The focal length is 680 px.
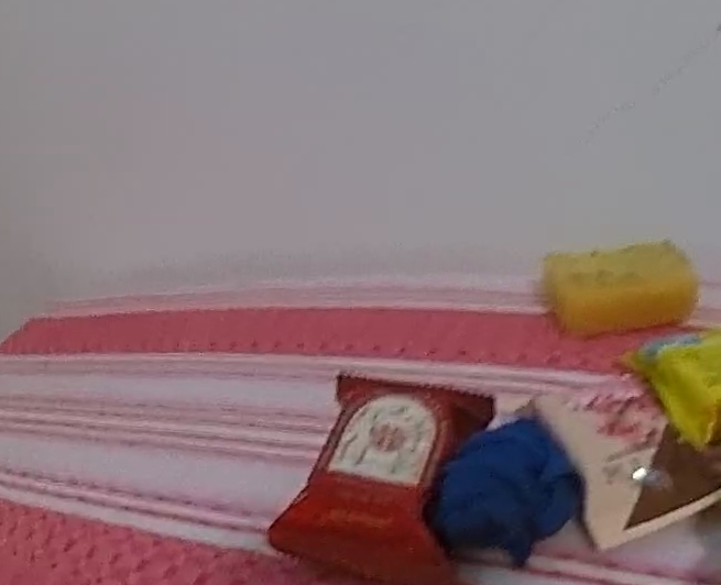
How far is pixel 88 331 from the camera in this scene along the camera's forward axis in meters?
0.41

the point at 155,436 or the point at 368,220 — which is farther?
the point at 368,220

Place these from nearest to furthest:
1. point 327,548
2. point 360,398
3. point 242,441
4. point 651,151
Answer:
point 327,548 → point 360,398 → point 242,441 → point 651,151

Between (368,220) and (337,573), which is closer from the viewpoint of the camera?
(337,573)

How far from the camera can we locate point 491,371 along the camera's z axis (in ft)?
0.89

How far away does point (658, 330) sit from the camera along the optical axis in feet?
0.91

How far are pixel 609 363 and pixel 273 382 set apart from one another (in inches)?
5.76

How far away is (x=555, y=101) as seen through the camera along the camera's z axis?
326 mm

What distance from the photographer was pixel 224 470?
0.25 m

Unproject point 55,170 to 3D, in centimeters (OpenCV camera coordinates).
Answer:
(-23.6, -10.4, 47.6)

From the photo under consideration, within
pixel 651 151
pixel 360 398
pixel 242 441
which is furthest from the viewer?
pixel 651 151

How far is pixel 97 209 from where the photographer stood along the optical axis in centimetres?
47.4

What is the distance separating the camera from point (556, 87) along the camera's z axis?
0.32 m

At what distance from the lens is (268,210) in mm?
419

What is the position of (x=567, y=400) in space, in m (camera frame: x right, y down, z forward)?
(0.066, 0.034, 0.207)

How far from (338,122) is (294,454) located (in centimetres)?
20.3

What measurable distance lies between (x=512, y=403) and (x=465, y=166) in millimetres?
156

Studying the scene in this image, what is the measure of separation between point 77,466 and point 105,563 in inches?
2.85

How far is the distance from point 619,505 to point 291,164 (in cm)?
29.0

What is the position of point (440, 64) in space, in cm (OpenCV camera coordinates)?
(3.6, -12.2, 34.2)

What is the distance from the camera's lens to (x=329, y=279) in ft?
1.29

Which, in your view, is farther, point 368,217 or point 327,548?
point 368,217
